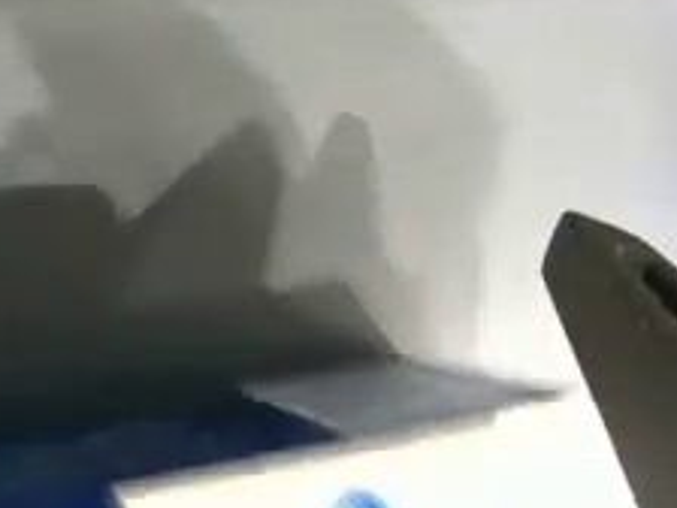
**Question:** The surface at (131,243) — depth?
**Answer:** Its depth is about 17.7 centimeters.

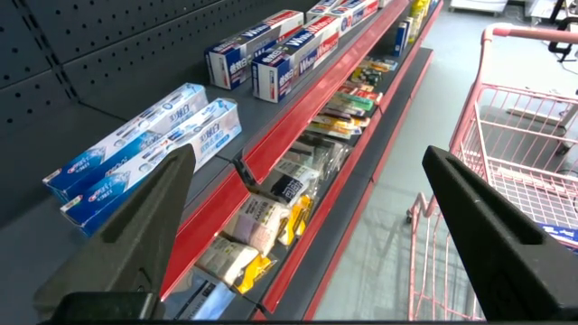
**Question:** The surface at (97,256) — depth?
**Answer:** Its depth is about 7.5 centimeters.

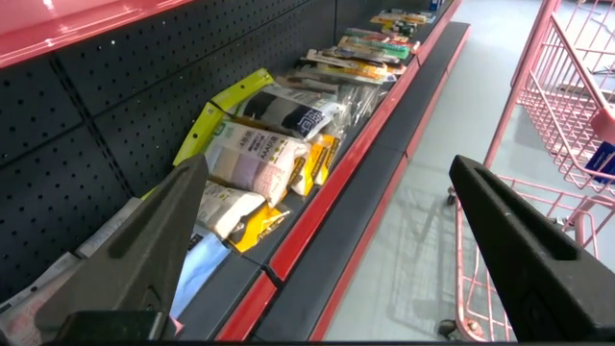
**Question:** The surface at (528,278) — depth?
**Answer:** Its depth is about 8.5 centimeters.

